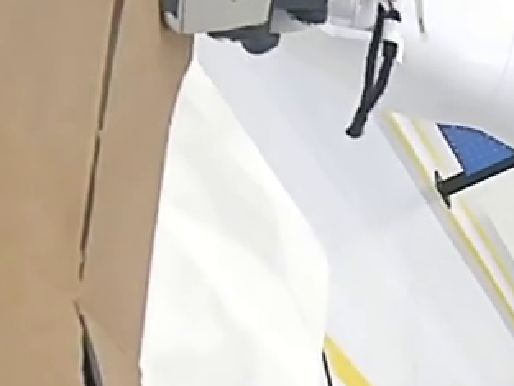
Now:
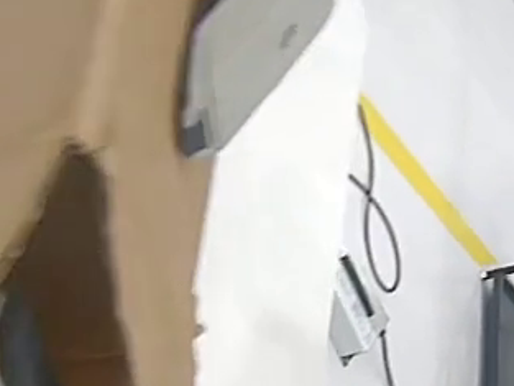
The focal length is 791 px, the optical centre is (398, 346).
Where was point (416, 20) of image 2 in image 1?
[367, 262]
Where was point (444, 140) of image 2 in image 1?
[398, 368]
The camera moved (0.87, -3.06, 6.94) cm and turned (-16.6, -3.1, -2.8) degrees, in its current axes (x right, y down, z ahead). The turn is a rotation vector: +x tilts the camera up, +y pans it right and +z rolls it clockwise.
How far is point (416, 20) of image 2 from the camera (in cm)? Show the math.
In image 1: (367, 262)
Lens distortion: small
With the camera's turn undone = (367, 262) rotated by (16.6, 3.1, 2.8) degrees = (420, 15)
Parallax in y = 15 - 20 = -5 px, too small to triangulate
Estimated depth ≈ 232.1 cm
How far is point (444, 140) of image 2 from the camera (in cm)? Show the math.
In image 1: (398, 368)
Lens distortion: small
With the camera's turn undone = (398, 368) rotated by (16.6, 3.1, 2.8) degrees = (447, 135)
Parallax in y = 135 - 140 = -5 px, too small to triangulate
Estimated depth ≈ 232.3 cm
